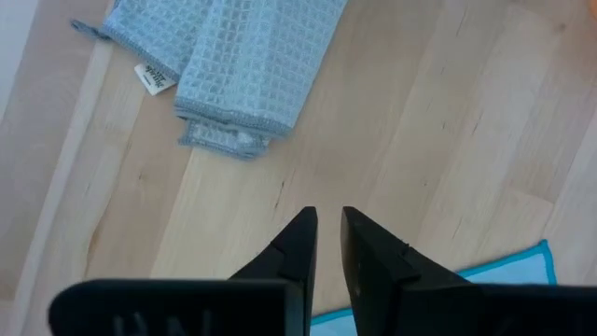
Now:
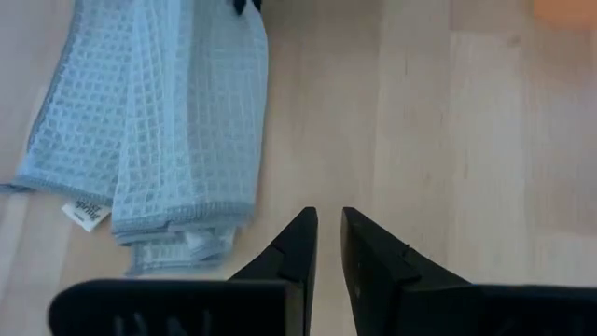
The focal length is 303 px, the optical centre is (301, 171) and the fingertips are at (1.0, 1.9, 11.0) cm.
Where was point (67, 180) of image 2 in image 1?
[146, 46]
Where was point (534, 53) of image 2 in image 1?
[571, 44]
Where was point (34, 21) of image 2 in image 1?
out of view
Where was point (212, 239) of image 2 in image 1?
[258, 142]
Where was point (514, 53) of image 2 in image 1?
[555, 39]
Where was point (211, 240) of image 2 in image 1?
[257, 142]
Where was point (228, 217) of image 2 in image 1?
[274, 132]
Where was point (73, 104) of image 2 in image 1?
out of view
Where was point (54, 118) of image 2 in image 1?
out of view
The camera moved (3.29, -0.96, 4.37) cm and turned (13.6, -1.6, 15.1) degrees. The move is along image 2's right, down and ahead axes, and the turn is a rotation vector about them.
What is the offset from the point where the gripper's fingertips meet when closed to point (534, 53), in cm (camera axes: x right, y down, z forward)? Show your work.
In image 1: (571, 44)
Lens distortion: small, but the parallax is too slight for a reliable depth
Depth by eye ≈ 20.3 cm
Right of the camera ≈ 15.8 cm
Down from the camera ≈ -8.0 cm
From the fingertips = (right, down, depth) - fingertips = (15.8, -8.0, 20.3) - (1.0, 1.9, 11.0) = (14.8, -9.9, 9.3) cm
Would the fingertips close on that exact spot? no
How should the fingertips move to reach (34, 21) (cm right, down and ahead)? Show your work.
In image 1: out of view, so can't triangulate
Depth by eye ≈ 21.7 cm
Right of the camera ≈ -19.4 cm
Down from the camera ≈ -10.9 cm
From the fingertips = (right, down, depth) - fingertips = (-19.4, -10.9, 21.7) - (1.0, 1.9, 11.0) = (-20.4, -12.8, 10.7) cm
Would the fingertips close on that exact spot? no
